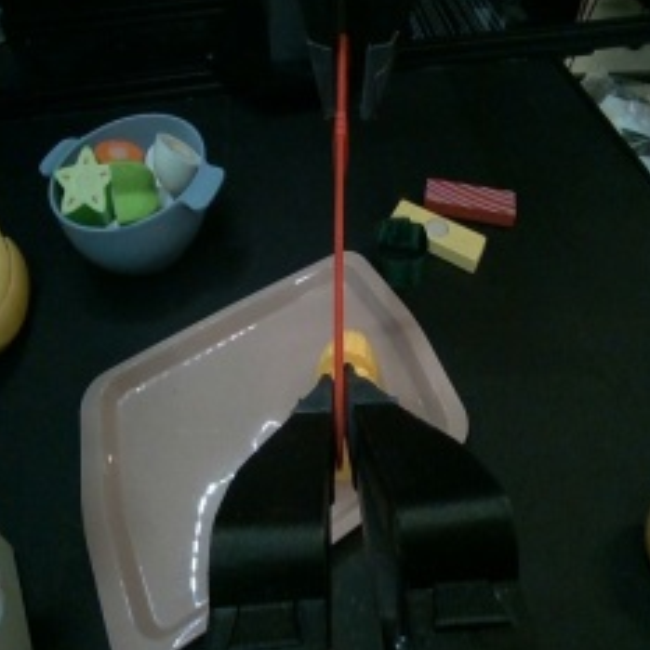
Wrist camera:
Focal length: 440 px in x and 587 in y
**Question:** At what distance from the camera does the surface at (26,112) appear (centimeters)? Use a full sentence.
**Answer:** The distance from the camera to the surface at (26,112) is 50.0 centimetres.

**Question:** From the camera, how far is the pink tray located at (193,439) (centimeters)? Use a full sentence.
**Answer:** Looking through the camera, the pink tray located at (193,439) is about 28.6 centimetres away.

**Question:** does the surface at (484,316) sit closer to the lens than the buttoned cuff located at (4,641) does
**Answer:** This image doesn't seem to have a buttoned cuff in it.

